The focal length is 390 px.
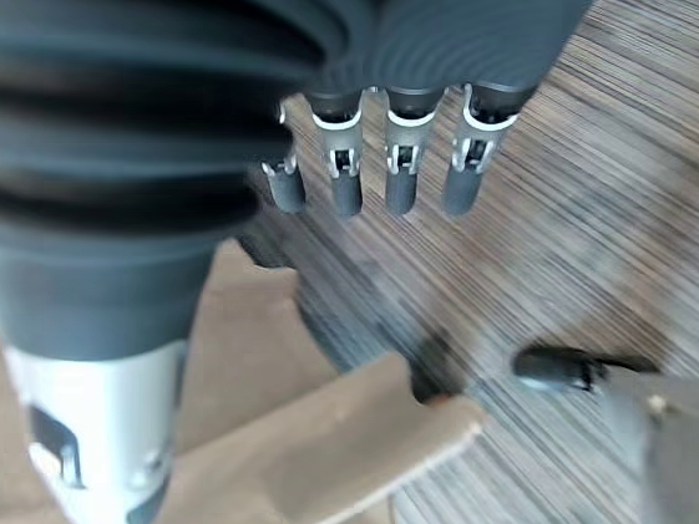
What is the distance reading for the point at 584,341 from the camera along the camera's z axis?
21.89 inches

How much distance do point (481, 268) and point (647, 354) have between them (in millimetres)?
239

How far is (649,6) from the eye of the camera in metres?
0.528

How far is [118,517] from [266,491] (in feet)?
0.813

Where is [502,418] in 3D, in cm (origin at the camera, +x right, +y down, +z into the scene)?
(23.8, 24.4, 61.0)

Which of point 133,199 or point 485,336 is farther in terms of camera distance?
point 485,336

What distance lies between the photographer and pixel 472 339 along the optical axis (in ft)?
2.094

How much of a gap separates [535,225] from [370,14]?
0.597 metres

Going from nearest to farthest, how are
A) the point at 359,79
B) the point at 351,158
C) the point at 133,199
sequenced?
the point at 133,199 < the point at 359,79 < the point at 351,158

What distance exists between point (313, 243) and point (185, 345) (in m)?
0.787

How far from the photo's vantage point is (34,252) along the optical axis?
51mm

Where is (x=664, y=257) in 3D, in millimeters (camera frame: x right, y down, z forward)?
(406, -6, 515)

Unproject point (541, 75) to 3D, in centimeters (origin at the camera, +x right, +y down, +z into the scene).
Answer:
(4.3, -4.2, 9.1)

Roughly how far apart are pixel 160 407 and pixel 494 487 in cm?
68.5

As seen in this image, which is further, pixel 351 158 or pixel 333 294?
pixel 333 294

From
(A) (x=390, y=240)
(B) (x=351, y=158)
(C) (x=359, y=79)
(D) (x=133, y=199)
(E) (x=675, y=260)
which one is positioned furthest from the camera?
(A) (x=390, y=240)

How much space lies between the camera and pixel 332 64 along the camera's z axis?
7.2 centimetres

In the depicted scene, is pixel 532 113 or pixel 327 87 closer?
pixel 327 87

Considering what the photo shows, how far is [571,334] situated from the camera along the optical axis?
565 millimetres

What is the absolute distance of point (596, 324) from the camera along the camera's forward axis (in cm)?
55.1

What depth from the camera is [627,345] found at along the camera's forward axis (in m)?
0.532

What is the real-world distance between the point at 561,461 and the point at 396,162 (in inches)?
23.46

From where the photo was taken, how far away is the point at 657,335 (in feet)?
1.693
